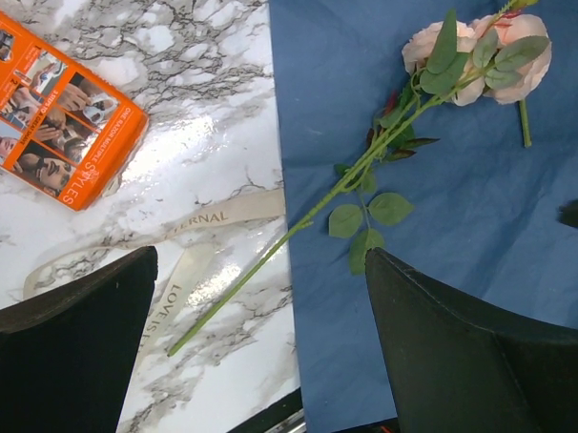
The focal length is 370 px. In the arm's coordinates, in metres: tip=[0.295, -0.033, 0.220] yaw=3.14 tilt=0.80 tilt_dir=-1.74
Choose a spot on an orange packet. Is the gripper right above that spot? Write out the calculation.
Orange packet: pixel (47, 120)
Where the gripper would land: (234, 210)
Gap right in the picture ≈ -0.147 m
Gap up in the picture ≈ 0.076 m
Picture right, in the arm's axes = (cos(yaw), sin(yaw)) = (cos(3.14), sin(3.14)) = (-1.000, 0.002)
Picture up, in the arm's axes = (-sin(yaw), cos(yaw)) = (-0.002, -1.000)
Move = gap right × picture right + gap up × picture up = -0.147 × (-1.000, 0.002) + 0.076 × (-0.002, -1.000) = (0.147, -0.076) m
Goal = tip + move = (0.295, -0.033) + (0.147, -0.076) = (0.442, -0.109) m
Distance to move = √(0.147² + (-0.076)²) = 0.165 m
Lined up (within 0.02 m)? 0.165 ≥ 0.02, so no
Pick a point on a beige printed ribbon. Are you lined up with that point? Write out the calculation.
Beige printed ribbon: pixel (265, 204)
Where the gripper would land: (234, 210)
Gap right in the picture ≈ 0.029 m
Gap up in the picture ≈ 0.004 m
Picture right, in the arm's axes = (cos(yaw), sin(yaw)) = (cos(3.14), sin(3.14)) = (-1.000, 0.002)
Picture up, in the arm's axes = (-sin(yaw), cos(yaw)) = (-0.002, -1.000)
Move = gap right × picture right + gap up × picture up = 0.029 × (-1.000, 0.002) + 0.004 × (-0.002, -1.000) = (-0.029, -0.004) m
Goal = tip + move = (0.295, -0.033) + (-0.029, -0.004) = (0.266, -0.037) m
Distance to move = √((-0.029)² + (-0.004)²) = 0.029 m
Lined up (within 0.02 m)? 0.029 ≥ 0.02, so no
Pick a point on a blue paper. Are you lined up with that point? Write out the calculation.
Blue paper: pixel (481, 232)
Where the gripper would land: (234, 210)
Gap right in the picture ≈ 0.262 m
Gap up in the picture ≈ -0.031 m
Picture right, in the arm's axes = (cos(yaw), sin(yaw)) = (cos(3.14), sin(3.14)) = (-1.000, 0.002)
Picture up, in the arm's axes = (-sin(yaw), cos(yaw)) = (-0.002, -1.000)
Move = gap right × picture right + gap up × picture up = 0.262 × (-1.000, 0.002) + (-0.031) × (-0.002, -1.000) = (-0.262, 0.032) m
Goal = tip + move = (0.295, -0.033) + (-0.262, 0.032) = (0.033, -0.001) m
Distance to move = √((-0.262)² + 0.032²) = 0.264 m
Lined up (within 0.02 m)? 0.264 ≥ 0.02, so no
